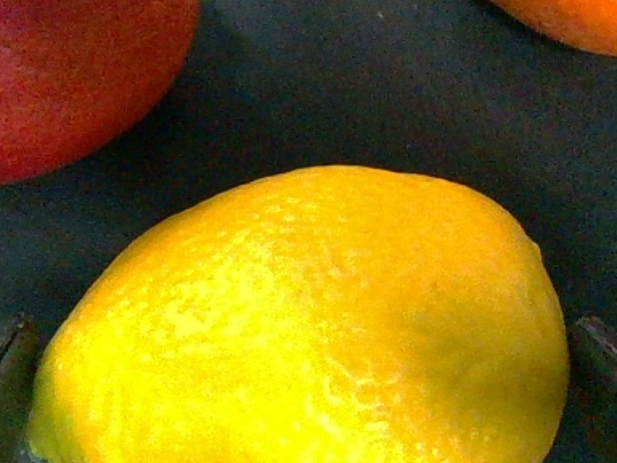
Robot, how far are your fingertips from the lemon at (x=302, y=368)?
22 millimeters.

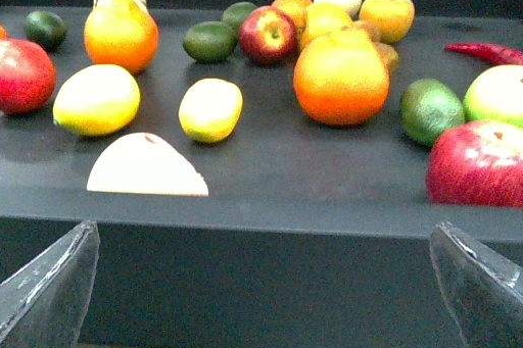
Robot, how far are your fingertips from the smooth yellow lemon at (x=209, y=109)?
289 millimeters.

